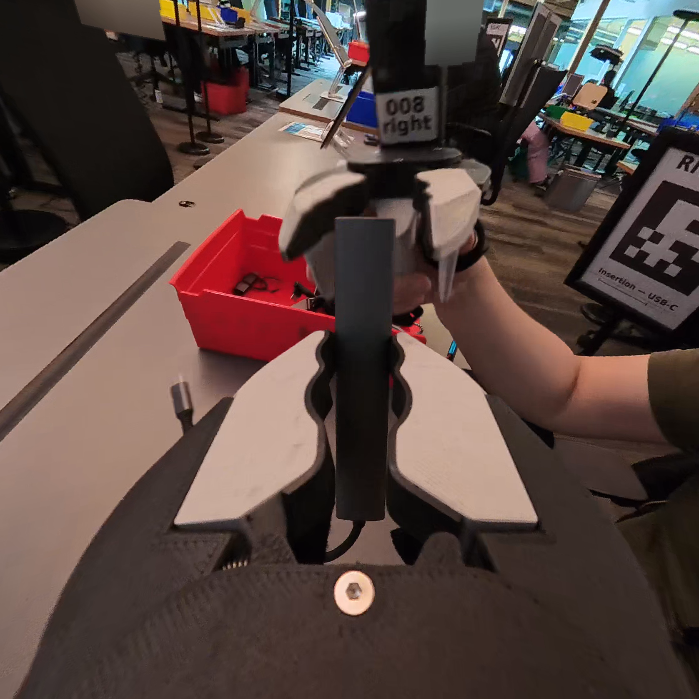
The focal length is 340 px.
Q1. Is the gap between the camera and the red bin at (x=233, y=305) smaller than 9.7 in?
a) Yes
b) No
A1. b

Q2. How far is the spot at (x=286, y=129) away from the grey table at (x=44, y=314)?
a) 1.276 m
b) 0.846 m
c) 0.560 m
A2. a

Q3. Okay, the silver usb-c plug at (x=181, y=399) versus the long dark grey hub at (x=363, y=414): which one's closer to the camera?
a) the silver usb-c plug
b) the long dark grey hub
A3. b

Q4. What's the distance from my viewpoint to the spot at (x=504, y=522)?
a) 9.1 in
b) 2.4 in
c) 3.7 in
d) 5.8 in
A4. b

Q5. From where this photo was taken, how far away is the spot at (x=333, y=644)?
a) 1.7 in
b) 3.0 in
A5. a

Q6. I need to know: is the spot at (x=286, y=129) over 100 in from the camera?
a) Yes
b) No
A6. b

